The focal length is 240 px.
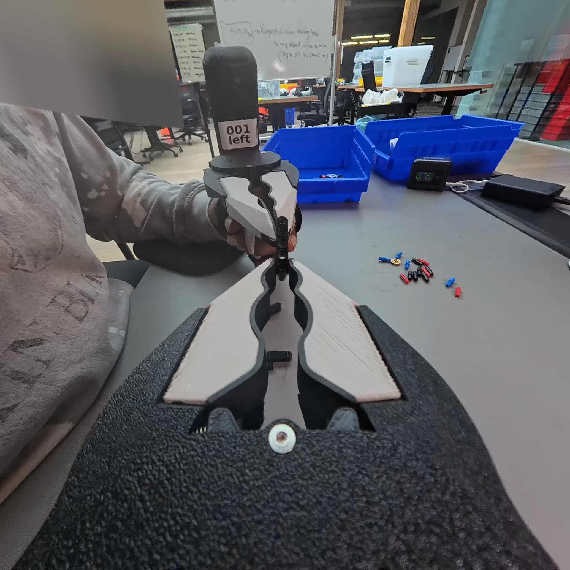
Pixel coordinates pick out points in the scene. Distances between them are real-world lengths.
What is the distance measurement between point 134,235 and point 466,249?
50.9cm

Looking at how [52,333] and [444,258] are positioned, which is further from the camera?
[444,258]

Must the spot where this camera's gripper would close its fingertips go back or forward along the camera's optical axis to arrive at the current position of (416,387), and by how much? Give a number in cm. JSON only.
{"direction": "back", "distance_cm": 8.6}

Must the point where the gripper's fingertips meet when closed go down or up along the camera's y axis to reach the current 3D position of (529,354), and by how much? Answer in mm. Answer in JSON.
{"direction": "down", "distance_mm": 77}

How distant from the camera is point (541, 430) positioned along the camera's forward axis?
16.9cm

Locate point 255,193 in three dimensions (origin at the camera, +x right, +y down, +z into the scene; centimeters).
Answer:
(-2.9, -9.0, 23.5)

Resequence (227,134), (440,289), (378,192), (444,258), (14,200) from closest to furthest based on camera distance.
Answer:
(14,200), (227,134), (440,289), (444,258), (378,192)

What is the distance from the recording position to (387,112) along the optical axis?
2.166 metres

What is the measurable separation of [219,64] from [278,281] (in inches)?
8.60

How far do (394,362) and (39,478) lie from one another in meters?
0.247

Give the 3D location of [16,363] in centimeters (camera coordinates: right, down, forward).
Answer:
(-18.3, 5.3, 16.3)

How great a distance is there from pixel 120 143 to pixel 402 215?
4098mm

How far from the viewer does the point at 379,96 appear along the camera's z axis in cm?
220.2

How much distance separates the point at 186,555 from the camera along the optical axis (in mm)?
38

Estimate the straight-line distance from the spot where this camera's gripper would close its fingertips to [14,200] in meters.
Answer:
0.218

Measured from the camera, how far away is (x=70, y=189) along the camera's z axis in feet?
0.818

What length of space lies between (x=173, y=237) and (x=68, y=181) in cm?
14.4

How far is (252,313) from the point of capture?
0.093 metres

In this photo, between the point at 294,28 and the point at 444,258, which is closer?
the point at 444,258

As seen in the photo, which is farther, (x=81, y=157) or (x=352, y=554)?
(x=81, y=157)

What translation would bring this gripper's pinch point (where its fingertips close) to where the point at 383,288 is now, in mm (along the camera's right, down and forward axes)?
(121, 19, 141)

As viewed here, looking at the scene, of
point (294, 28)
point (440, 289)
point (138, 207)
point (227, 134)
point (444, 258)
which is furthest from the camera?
point (294, 28)

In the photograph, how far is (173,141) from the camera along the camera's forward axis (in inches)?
194.65

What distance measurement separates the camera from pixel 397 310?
264mm

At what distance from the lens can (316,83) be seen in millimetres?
3868

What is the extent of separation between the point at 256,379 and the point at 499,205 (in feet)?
1.939

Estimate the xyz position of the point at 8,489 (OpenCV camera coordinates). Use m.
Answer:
(-0.180, 0.133, 0.156)
